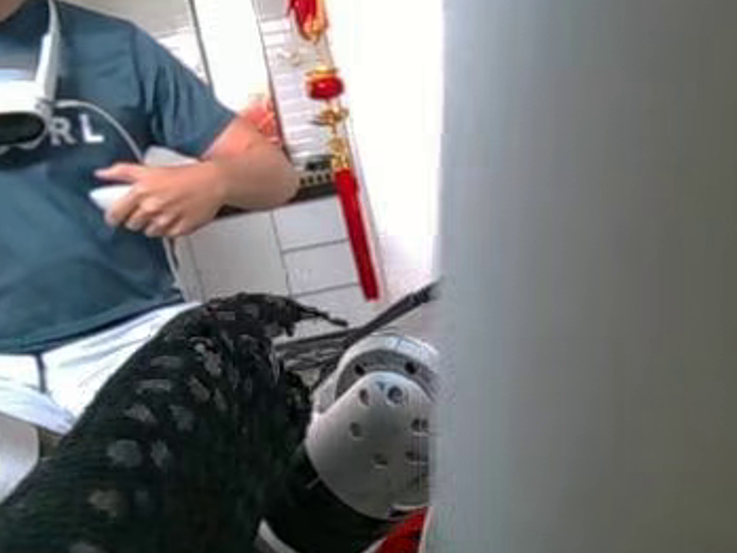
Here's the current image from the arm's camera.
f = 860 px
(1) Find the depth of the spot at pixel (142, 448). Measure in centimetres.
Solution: Estimated at 7.1 centimetres.
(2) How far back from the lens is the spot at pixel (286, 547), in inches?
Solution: Approximately 12.2 inches.
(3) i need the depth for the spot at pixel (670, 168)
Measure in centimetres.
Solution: 5.6 centimetres from the camera.
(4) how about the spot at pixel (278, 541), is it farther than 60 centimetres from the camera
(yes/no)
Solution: No
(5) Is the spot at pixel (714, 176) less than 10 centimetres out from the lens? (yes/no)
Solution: Yes
